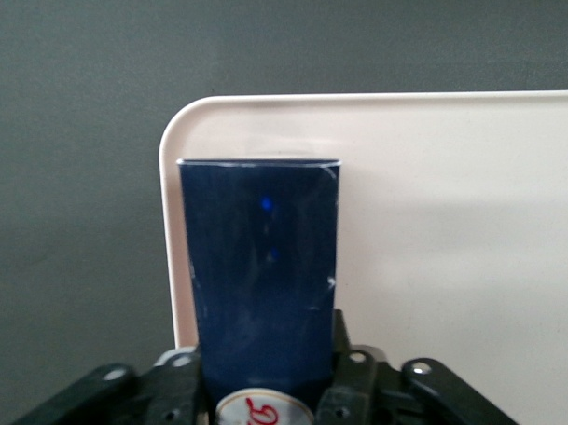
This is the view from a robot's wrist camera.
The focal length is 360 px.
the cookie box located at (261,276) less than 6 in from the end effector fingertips yes
